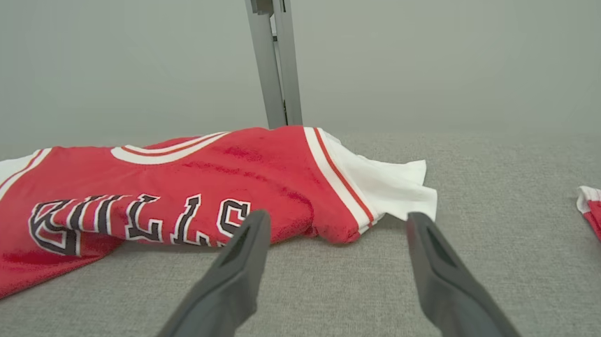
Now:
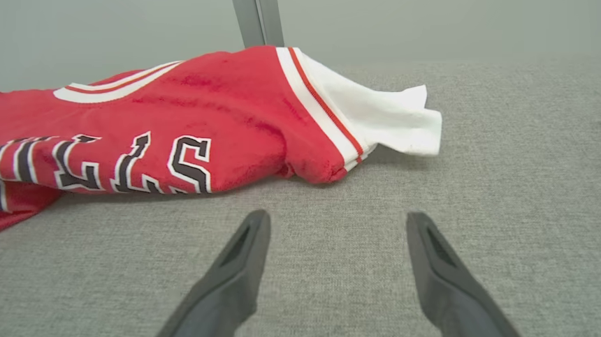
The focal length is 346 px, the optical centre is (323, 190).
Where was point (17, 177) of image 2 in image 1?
[95, 229]
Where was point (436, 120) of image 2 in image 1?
[433, 195]
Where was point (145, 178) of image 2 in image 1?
[199, 234]
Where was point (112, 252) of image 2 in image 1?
[169, 294]
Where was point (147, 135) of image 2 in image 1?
[197, 197]
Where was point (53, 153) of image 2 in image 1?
[127, 211]
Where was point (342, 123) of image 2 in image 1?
[357, 194]
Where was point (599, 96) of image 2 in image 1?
[572, 174]
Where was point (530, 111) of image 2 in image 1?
[512, 186]
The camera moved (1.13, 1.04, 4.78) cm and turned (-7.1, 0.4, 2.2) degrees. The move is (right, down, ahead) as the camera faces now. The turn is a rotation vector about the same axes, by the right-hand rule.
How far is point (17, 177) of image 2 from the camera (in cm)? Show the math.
Match in image 1: (95, 229)
Lens distortion: too large to triangulate
Depth: about 18.0 cm
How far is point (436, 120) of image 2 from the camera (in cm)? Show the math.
Match in image 1: (433, 195)
Lens distortion: small
With the camera's turn undone = (433, 195) rotated by (7.1, -0.4, -2.2) degrees = (430, 148)
Disparity in y = 148 - 120 = 28 px
Pixels from centre = 148 - 190 = -42 px
Depth = (focal length * move down - pixels from centre * move ahead) / disparity = (346 * 1.04 - (-42) * 4.78) / 28 = (359.84 - (-200.76)) / 28 = 560.6 / 28 = 20.0 cm
